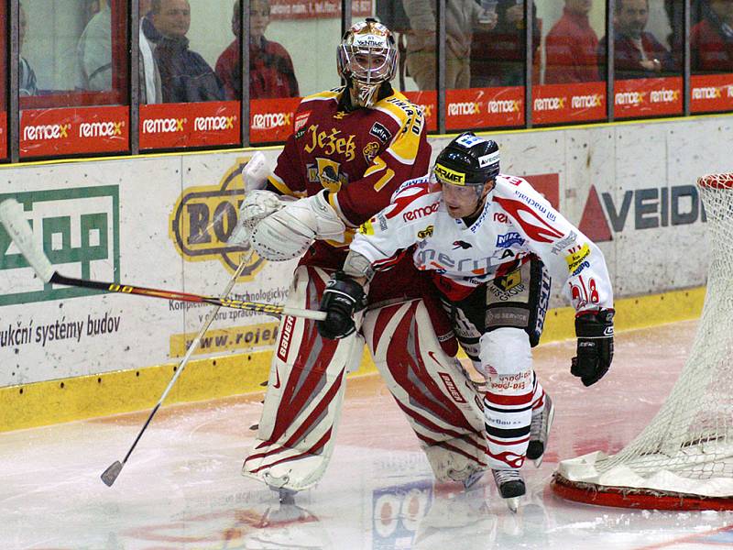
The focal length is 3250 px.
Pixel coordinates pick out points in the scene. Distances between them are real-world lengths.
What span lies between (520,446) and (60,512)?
1489 millimetres

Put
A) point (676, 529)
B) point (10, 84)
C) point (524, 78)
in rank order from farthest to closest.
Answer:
1. point (524, 78)
2. point (10, 84)
3. point (676, 529)

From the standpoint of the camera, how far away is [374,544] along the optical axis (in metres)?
9.42

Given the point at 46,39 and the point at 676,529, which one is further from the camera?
the point at 46,39

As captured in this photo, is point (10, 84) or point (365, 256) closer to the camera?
point (365, 256)

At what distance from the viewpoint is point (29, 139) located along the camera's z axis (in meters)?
12.7

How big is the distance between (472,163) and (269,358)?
5.20m

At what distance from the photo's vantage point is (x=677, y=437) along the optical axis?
10.6 m

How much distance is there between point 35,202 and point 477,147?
352 centimetres

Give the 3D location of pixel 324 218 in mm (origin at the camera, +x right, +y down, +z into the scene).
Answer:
(-129, -174, 10047)

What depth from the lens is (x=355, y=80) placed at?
33.4 feet

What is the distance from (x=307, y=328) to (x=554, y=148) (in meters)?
6.62

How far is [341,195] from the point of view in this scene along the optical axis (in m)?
10.0

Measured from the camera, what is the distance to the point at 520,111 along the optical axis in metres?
16.8

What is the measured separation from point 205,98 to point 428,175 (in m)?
4.34

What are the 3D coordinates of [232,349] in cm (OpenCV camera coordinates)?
(-58, 33, 1415)

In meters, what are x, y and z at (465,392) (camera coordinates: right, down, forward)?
(0.32, 0.38, 10.48)

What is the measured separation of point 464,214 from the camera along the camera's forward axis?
31.5 ft

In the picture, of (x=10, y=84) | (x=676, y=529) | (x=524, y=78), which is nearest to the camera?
(x=676, y=529)

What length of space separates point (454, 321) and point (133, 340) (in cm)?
308

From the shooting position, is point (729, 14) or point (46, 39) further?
point (729, 14)

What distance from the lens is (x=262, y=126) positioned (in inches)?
574

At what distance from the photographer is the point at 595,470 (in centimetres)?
1037
